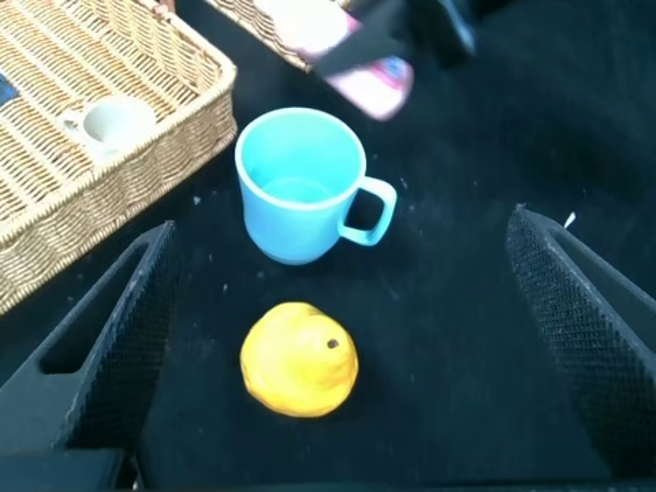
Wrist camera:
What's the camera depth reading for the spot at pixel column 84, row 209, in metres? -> 0.291
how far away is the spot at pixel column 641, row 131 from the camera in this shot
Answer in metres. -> 0.459
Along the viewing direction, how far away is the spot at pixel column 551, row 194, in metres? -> 0.407
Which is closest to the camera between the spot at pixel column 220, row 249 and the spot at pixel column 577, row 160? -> spot at pixel column 220, row 249
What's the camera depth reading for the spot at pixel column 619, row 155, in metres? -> 0.441
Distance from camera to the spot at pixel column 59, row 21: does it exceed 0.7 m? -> No.
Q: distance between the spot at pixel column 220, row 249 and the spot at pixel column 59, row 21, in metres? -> 0.296
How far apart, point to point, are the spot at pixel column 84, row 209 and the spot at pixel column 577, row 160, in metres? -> 0.431
